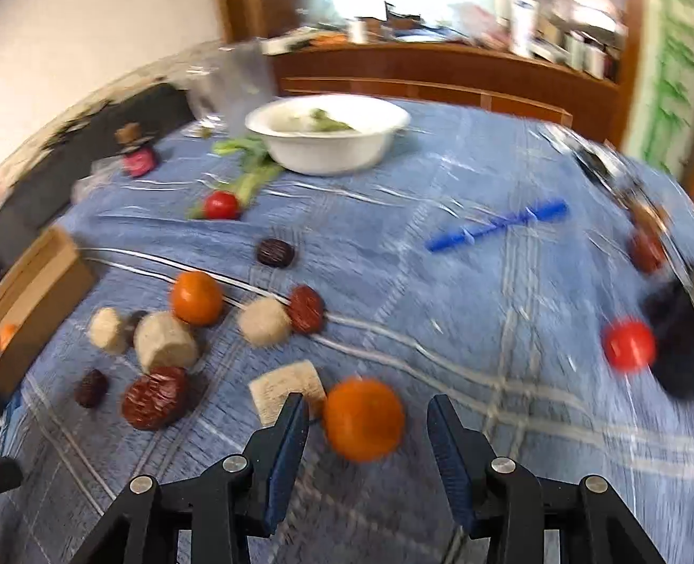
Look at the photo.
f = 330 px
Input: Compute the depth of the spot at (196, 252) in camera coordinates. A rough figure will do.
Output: It's roughly 24cm from the lens.
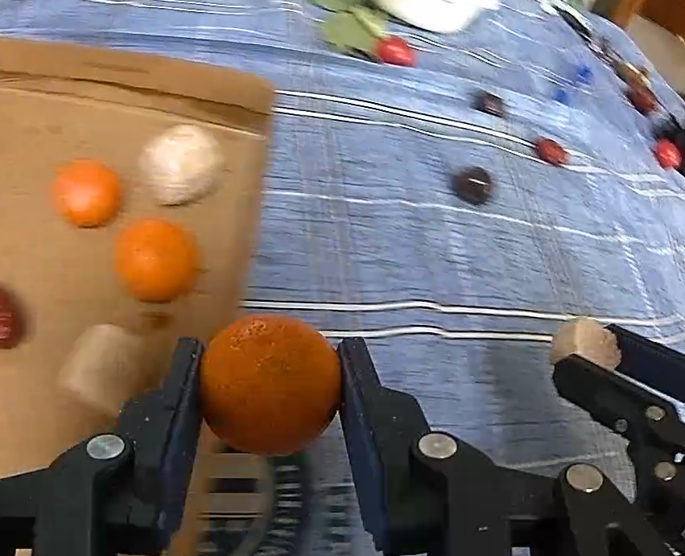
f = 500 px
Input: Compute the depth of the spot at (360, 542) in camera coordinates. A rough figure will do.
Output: It's roughly 18cm from the lens.
